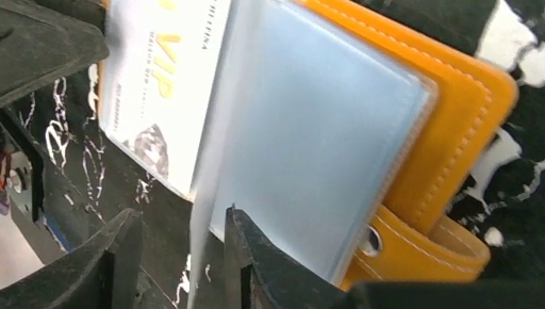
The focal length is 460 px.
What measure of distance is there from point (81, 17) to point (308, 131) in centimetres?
11.3

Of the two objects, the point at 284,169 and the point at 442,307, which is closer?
the point at 442,307

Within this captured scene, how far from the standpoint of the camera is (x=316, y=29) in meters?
0.125

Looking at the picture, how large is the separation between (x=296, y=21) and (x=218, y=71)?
37 mm

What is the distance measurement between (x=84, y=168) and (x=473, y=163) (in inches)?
8.74

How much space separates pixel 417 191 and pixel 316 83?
38 millimetres

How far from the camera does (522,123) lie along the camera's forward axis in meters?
0.114

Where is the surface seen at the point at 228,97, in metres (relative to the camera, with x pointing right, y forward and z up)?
(-0.015, 0.156, 0.019)

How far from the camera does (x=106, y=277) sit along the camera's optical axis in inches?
3.88

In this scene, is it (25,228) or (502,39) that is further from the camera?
(25,228)

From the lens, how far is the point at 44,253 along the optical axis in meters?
0.361

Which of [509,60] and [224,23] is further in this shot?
[224,23]

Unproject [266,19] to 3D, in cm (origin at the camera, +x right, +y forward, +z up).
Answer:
(-0.2, 13.6, 3.9)

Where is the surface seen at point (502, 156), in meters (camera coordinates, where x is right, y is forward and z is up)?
(0.054, 0.119, 0.000)

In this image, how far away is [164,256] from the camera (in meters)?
0.234

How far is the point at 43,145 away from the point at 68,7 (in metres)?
0.149

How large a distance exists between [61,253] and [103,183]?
0.379ft

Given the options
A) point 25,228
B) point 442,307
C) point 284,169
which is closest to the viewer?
point 442,307

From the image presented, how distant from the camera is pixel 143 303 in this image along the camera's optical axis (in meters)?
0.273

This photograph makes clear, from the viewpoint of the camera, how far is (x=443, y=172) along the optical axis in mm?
117

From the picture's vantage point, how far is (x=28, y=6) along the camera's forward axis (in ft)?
0.512

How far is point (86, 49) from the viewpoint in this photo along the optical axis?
0.170m

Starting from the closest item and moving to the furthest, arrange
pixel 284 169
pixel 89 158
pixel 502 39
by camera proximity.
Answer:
pixel 502 39, pixel 284 169, pixel 89 158
